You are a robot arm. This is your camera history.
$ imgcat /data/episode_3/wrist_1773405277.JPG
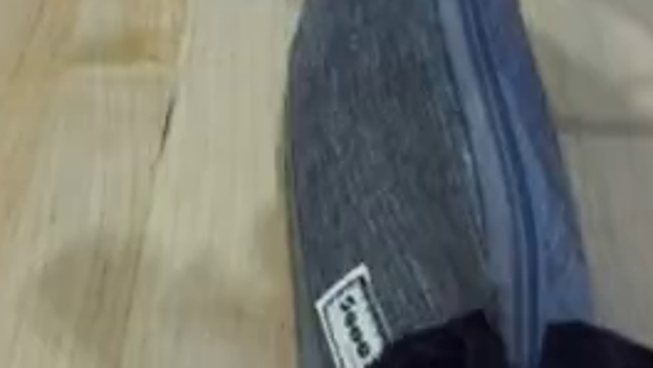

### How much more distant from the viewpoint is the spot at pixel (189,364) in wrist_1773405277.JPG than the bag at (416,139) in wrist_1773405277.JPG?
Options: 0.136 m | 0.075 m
0.075 m

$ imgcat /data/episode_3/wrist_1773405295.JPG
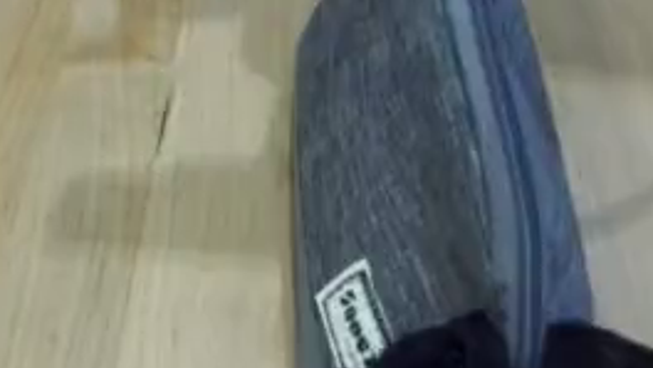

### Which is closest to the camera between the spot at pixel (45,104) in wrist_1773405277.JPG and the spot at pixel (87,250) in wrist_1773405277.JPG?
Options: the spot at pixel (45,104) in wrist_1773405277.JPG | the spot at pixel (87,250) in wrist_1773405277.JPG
the spot at pixel (87,250) in wrist_1773405277.JPG

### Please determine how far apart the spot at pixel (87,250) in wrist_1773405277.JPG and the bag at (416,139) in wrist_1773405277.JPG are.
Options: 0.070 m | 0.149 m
0.149 m

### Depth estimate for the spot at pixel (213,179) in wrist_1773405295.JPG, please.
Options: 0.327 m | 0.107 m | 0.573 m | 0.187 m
0.327 m

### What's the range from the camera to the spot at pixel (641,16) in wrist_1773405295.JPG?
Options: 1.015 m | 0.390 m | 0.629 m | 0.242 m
0.390 m

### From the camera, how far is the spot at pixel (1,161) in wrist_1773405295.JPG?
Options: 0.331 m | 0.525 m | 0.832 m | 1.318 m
0.331 m

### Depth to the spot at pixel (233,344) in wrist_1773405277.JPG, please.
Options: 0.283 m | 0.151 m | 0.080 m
0.283 m

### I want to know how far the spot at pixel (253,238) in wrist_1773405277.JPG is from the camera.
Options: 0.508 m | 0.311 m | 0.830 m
0.311 m

